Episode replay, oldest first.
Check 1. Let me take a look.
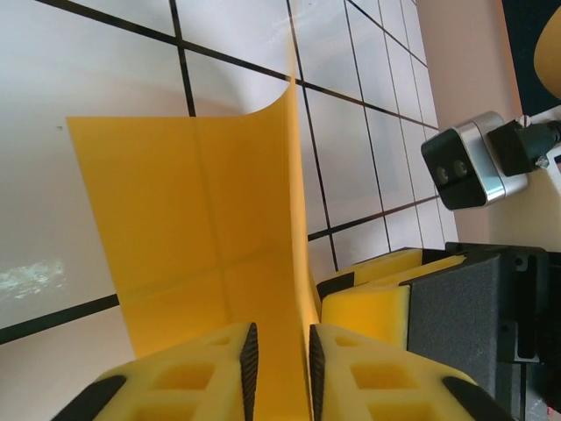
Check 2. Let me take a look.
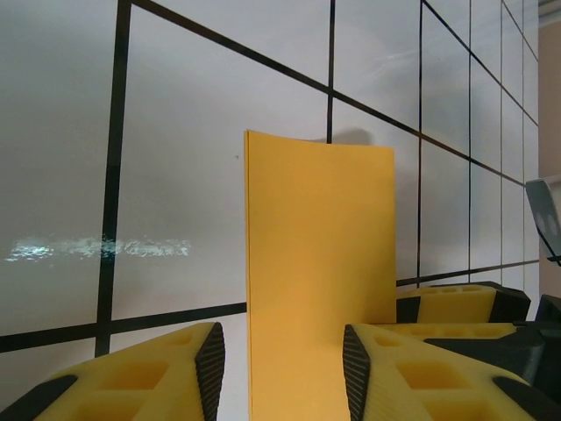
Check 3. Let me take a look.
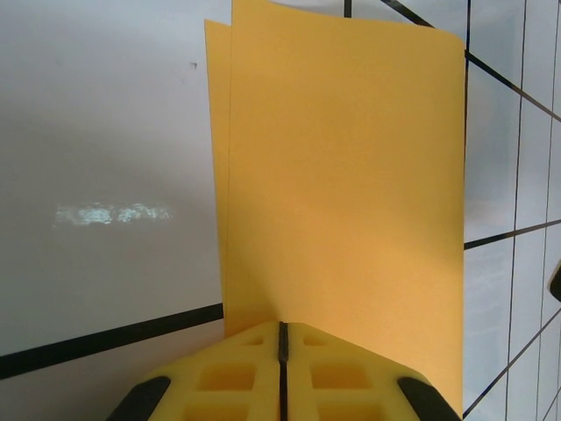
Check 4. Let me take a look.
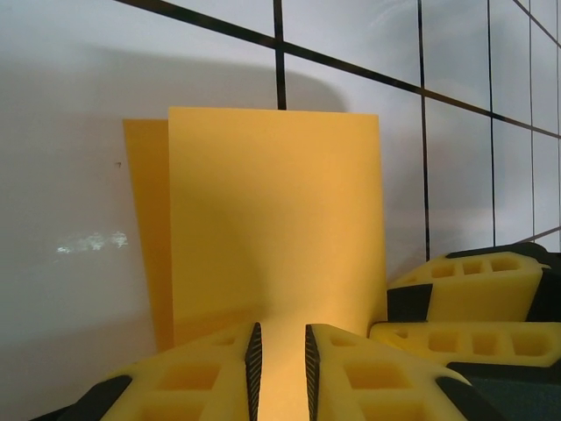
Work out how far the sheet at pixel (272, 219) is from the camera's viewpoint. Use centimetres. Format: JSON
{"result_cm": 10.2}
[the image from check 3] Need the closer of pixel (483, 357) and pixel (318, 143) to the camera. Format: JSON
{"result": "pixel (318, 143)"}
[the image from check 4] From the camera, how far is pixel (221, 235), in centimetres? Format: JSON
{"result_cm": 9.8}
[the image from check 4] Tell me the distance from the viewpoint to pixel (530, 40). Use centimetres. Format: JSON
{"result_cm": 31.1}
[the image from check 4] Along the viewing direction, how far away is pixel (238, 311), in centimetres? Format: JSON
{"result_cm": 10.1}
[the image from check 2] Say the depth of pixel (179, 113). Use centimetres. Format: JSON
{"result_cm": 11.6}
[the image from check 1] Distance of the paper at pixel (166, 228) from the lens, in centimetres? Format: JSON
{"result_cm": 13.4}
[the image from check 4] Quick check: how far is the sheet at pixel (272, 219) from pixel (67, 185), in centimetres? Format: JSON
{"result_cm": 5.3}
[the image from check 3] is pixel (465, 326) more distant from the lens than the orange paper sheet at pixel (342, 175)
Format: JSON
{"result": true}
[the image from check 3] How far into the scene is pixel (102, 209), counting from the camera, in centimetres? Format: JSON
{"result_cm": 6.6}
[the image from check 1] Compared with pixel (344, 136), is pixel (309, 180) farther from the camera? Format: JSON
{"result": false}
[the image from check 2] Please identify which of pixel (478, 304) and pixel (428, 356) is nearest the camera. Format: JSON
{"result": "pixel (428, 356)"}
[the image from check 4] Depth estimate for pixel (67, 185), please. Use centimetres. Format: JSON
{"result_cm": 7.9}
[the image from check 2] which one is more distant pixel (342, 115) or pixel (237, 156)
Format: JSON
{"result": "pixel (342, 115)"}
